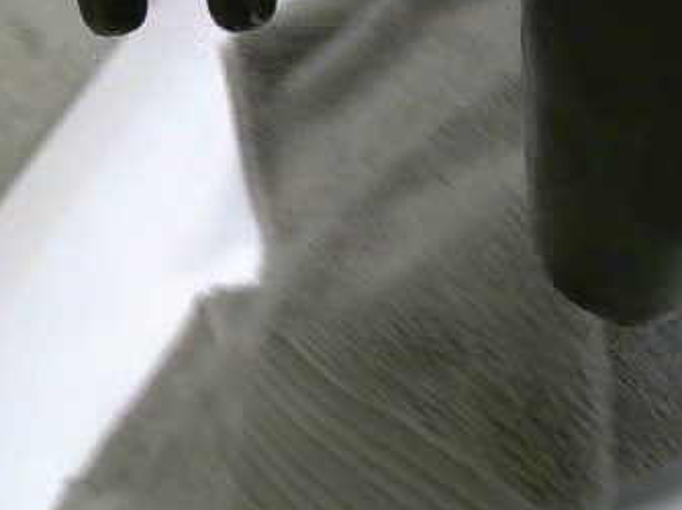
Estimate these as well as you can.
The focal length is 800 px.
Which of these is closer to the viewer: the spot at pixel (172, 325) or the spot at pixel (33, 276)? Answer in JSON.
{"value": "spot at pixel (172, 325)"}
how far the spot at pixel (270, 45) from the spot at pixel (5, 478)
Answer in cm. Answer in JSON.
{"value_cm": 25.2}
I'd like the distance from the camera to the spot at pixel (19, 278). Answer in cm. Answer in JSON.
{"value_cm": 54.8}
